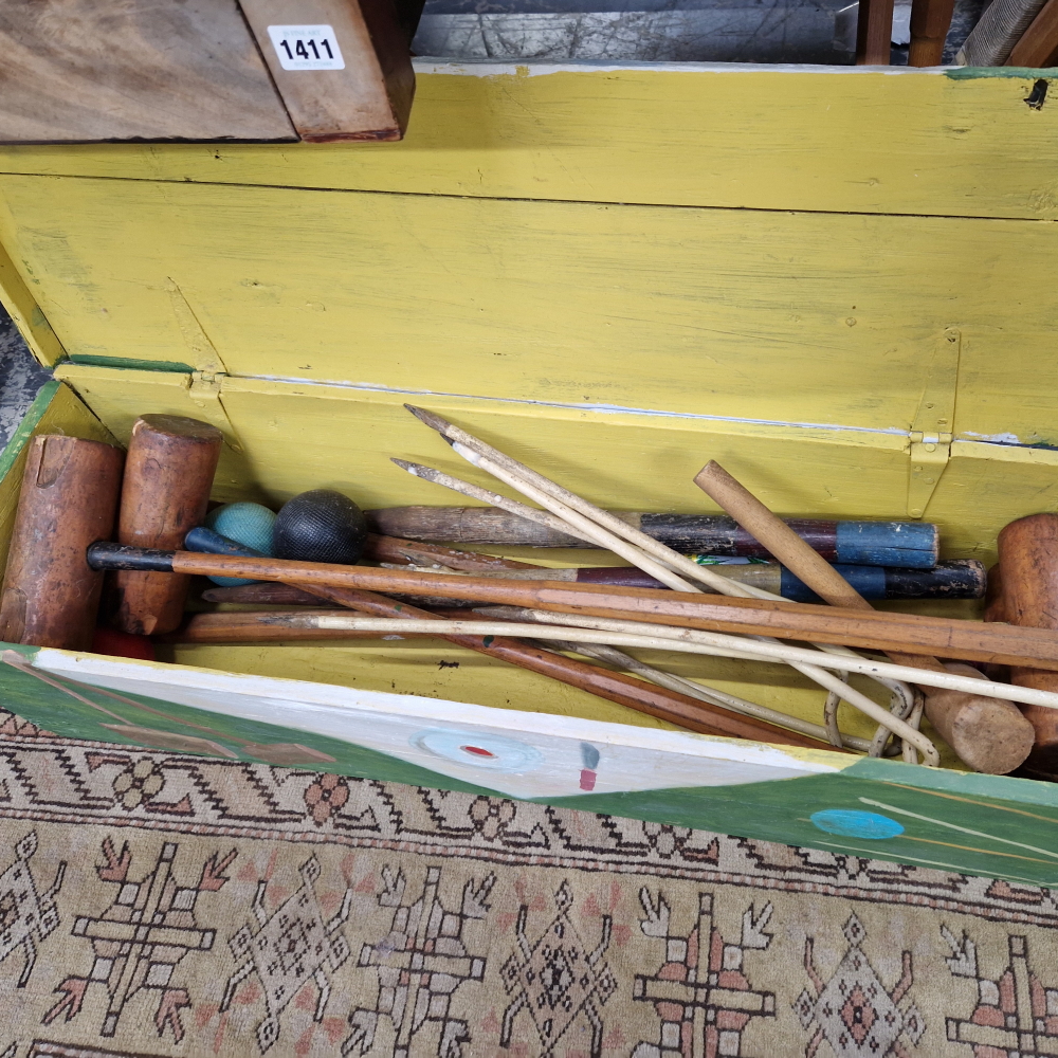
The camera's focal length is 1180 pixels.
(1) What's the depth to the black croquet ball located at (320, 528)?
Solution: 107.4 centimetres.
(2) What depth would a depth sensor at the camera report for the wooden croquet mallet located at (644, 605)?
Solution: 95.3 centimetres.
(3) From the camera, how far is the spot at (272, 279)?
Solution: 99.5 centimetres.
